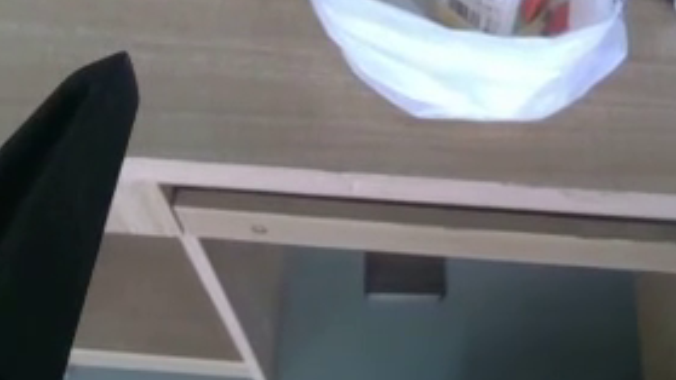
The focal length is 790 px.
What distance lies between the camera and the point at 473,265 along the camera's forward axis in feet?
3.720

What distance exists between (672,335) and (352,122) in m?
0.680

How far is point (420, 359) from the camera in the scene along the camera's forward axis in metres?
1.070

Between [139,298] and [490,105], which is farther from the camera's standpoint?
[139,298]

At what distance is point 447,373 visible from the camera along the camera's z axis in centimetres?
106.1

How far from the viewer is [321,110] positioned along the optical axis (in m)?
0.442

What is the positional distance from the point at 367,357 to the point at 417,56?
2.449ft

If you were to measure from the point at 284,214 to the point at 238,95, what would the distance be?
3.96 inches

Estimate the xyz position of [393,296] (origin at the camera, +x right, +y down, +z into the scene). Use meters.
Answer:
(0.073, 0.143, 1.106)

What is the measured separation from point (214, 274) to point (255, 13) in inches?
10.90

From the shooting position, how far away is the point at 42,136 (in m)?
0.101

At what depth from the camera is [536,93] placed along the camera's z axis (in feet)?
1.285

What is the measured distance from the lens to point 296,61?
0.458 metres

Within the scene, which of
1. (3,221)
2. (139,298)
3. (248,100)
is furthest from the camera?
(139,298)

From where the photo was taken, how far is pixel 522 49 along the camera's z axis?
0.364 m

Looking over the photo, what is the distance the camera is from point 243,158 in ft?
1.400

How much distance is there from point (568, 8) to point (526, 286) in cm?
75.0

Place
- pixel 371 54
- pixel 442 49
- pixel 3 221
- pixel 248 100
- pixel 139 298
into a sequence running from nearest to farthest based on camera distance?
pixel 3 221 → pixel 442 49 → pixel 371 54 → pixel 248 100 → pixel 139 298

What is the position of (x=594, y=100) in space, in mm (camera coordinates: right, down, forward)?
(142, -50, 444)

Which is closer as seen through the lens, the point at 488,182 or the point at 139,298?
the point at 488,182

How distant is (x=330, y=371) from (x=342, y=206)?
23.29 inches

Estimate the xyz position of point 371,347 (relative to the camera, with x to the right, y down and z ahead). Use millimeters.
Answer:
(42, 205, 1081)

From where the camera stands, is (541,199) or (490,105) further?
(541,199)
